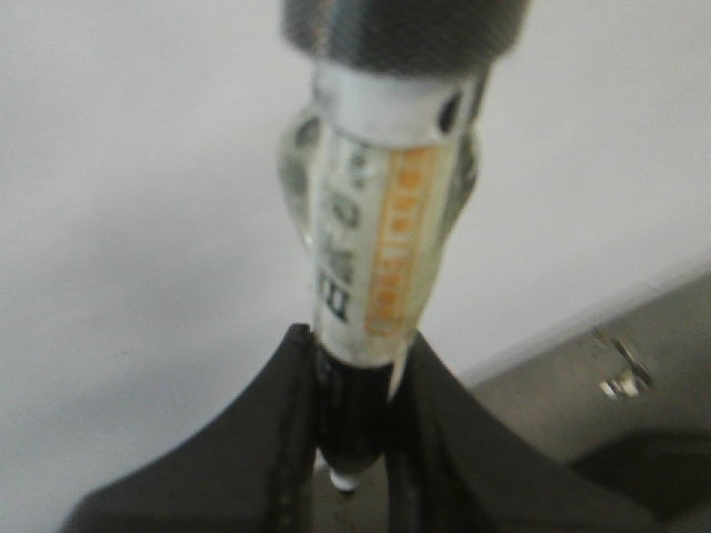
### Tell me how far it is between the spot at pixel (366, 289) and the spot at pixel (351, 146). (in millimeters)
About 22 mm apart.

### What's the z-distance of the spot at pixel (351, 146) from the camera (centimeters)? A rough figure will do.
Its depth is about 6 cm.

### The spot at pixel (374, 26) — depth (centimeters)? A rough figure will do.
That's 5 cm.

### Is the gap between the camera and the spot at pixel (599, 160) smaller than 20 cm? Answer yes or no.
No.

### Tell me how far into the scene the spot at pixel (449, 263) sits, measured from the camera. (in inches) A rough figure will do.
It's about 10 in away.

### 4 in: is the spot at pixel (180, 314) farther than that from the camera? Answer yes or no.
Yes.

